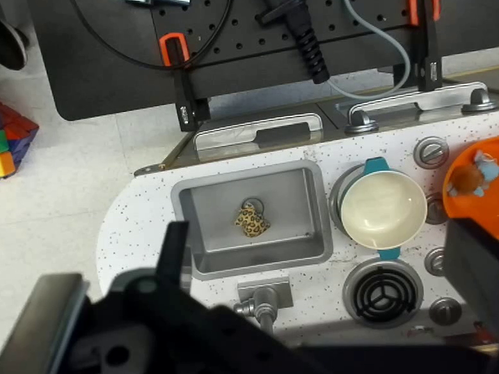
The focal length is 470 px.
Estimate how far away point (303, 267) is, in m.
0.824
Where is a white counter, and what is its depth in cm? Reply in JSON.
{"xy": [135, 226], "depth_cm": 85.7}
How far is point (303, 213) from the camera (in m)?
0.872
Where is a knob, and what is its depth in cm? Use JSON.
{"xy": [435, 208], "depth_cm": 74.8}
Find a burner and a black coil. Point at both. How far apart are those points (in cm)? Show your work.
Burner: at (336, 204), depth ≈ 76.9 cm
Black coil: at (385, 296), depth ≈ 79.8 cm
Difference across the image ≈ 18.1 cm
Depth difference = 79.8 - 76.9 = 2.9 cm
Total distance = √(difference across the image² + depth difference²) = √(18.1² + 2.9²) = 18.3 cm
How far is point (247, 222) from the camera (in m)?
0.871
